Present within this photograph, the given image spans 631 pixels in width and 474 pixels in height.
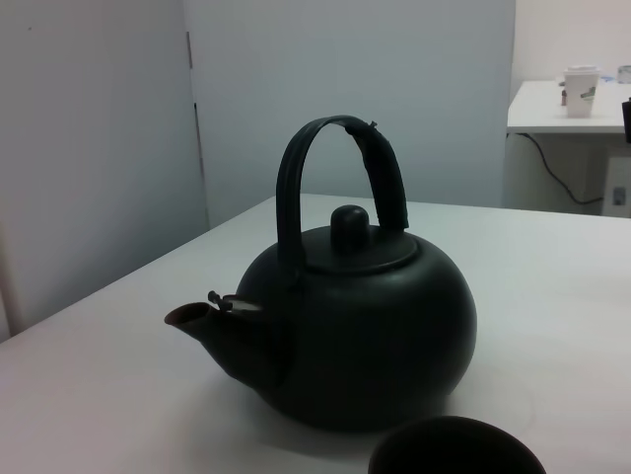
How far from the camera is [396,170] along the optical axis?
1.138ft

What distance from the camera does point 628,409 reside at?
0.32 metres

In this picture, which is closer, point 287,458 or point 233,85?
point 287,458

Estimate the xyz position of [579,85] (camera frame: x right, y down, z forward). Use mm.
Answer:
(686, -390, 1539)

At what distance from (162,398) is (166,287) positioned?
166 millimetres

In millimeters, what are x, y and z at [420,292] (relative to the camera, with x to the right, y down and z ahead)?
(54, 26, 292)

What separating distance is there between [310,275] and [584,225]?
41.1cm

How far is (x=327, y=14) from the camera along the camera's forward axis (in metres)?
0.69

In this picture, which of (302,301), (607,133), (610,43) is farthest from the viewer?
(610,43)

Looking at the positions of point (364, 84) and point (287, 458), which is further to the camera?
point (364, 84)

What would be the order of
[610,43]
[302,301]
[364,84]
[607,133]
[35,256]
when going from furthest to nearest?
[610,43], [607,133], [364,84], [35,256], [302,301]

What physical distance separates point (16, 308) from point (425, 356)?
320 mm

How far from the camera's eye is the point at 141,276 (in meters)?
0.53

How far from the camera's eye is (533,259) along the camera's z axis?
52.4 cm

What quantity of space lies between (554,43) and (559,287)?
7.295 feet

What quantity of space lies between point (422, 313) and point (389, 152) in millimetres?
101

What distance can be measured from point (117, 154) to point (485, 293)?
1.222 ft

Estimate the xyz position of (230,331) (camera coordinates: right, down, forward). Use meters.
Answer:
(-0.034, 0.040, 0.262)

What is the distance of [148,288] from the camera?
0.51 m

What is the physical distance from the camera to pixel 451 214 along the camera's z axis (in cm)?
65.5

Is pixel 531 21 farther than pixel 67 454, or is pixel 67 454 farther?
pixel 531 21

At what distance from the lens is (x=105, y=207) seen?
0.58 m

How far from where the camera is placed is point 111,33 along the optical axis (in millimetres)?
578
